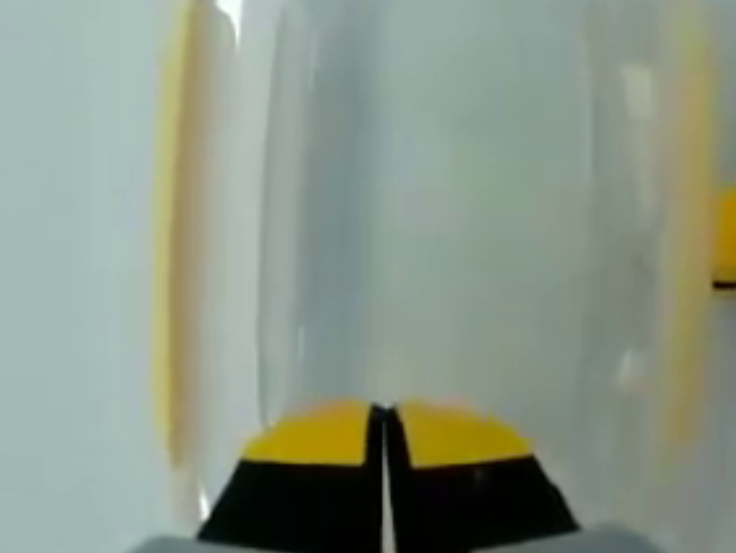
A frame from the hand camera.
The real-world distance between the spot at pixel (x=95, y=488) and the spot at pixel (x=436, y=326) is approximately 7.0 inches.
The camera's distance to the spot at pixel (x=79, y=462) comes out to 9.0 inches.
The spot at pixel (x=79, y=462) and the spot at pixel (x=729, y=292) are 11.6 inches apart.
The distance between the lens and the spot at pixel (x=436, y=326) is 8.1 inches.
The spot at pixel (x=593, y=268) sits 7.8 inches from the camera.
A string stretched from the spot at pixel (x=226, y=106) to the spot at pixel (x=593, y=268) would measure 6.1 inches.
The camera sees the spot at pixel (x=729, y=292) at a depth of 7.7 inches.
